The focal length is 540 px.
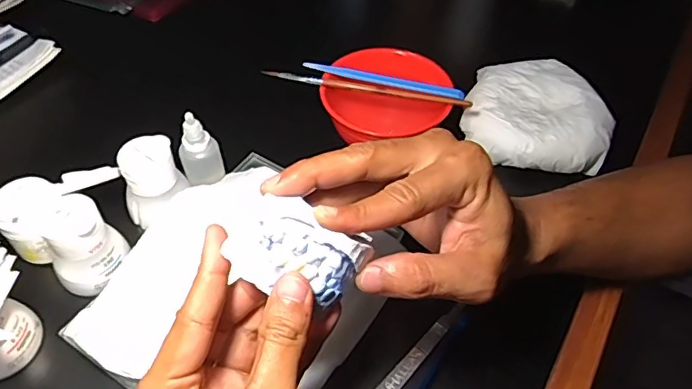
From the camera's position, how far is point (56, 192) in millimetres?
381

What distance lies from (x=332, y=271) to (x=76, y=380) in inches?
9.48

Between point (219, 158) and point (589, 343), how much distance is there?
0.306 m

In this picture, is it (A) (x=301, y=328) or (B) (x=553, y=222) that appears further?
(B) (x=553, y=222)

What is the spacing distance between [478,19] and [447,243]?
624mm

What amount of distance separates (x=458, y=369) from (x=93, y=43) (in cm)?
48.6

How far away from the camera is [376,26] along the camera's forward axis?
2.522 ft

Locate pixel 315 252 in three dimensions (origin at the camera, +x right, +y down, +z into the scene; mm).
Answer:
(-14, 27, 253)

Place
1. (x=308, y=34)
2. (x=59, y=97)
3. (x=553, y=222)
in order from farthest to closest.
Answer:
(x=308, y=34)
(x=59, y=97)
(x=553, y=222)

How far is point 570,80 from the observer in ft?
1.544

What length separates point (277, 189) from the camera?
260mm

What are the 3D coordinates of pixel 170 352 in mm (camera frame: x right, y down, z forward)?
(-78, 70, 238)

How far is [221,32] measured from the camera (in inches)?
26.03

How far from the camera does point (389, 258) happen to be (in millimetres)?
267

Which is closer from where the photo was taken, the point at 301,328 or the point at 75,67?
the point at 301,328

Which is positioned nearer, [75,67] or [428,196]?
[428,196]

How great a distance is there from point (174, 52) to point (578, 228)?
0.495 m

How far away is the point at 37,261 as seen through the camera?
391 mm

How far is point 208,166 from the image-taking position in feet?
1.437

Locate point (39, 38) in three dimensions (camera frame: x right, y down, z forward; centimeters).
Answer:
(-31.0, -15.8, 54.2)

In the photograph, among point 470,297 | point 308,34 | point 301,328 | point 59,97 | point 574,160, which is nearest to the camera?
point 301,328

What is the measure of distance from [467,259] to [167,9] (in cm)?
49.2

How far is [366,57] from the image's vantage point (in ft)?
1.606
